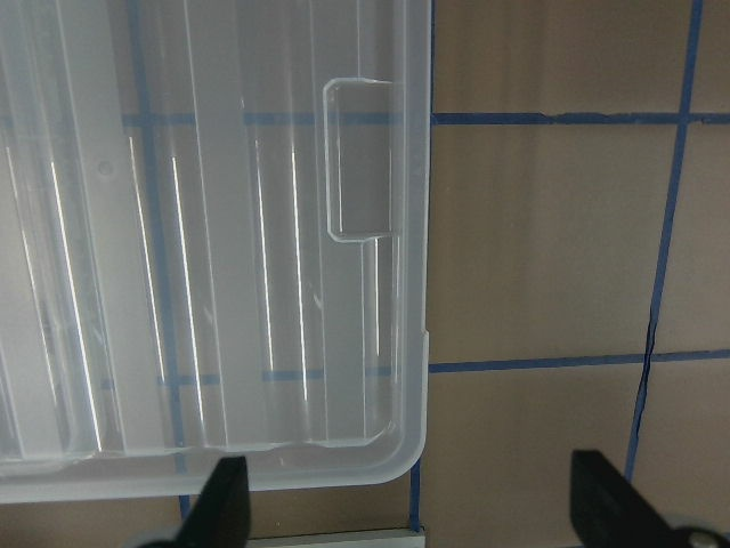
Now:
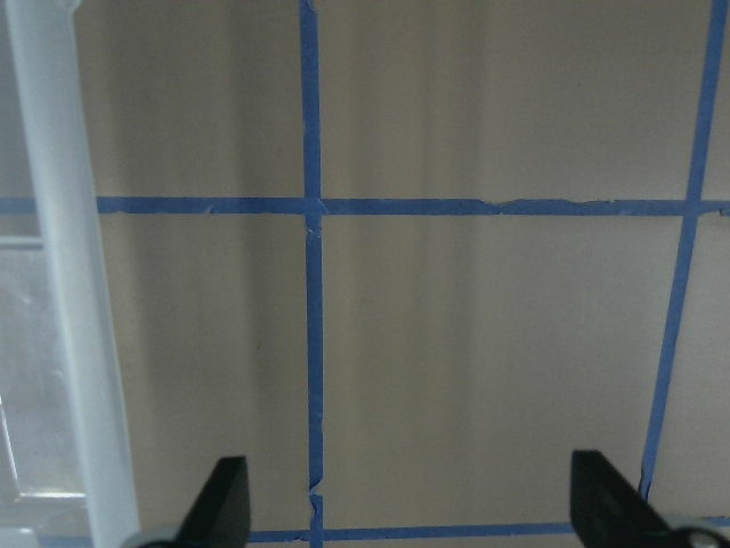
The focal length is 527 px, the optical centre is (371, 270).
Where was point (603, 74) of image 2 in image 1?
[624, 24]
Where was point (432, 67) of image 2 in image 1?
[510, 19]
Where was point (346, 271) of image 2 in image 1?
[447, 166]
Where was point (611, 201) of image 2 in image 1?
[629, 113]
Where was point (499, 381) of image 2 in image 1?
[550, 247]
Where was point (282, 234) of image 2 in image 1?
hidden
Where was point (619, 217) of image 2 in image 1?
[634, 125]
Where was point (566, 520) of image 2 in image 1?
[596, 354]
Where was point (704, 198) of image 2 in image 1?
[691, 111]
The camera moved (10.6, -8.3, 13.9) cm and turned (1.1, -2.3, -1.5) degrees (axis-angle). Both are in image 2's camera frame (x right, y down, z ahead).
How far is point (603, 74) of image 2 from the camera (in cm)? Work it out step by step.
In image 1: (624, 24)
Lens distortion: small
Corrected for the turn = (624, 24) rotated by (-1.1, 2.3, 1.5) degrees = (655, 38)
Shift in x = 655 - 603 = 52 px
Pixels from centre = 655 - 371 = 284 px
Depth = (focal length · move right - pixels from centre · move ahead) / shift = (527 · 10.6 - 284 · 13.9) / 52 = (5586.2 - 3947.6) / 52 = 1638.6 / 52 = 31.5 cm
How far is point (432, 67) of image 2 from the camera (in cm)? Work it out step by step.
In image 1: (510, 19)
Lens distortion: small
Corrected for the turn = (510, 19) rotated by (-1.1, 2.3, 1.5) degrees = (538, 32)
Shift in x = 538 - 432 = 106 px
Pixels from centre = 538 - 371 = 167 px
Depth = (focal length · move right - pixels from centre · move ahead) / shift = (527 · 10.6 - 167 · 13.9) / 106 = (5586.2 - 2321.3) / 106 = 3264.9 / 106 = 30.8 cm
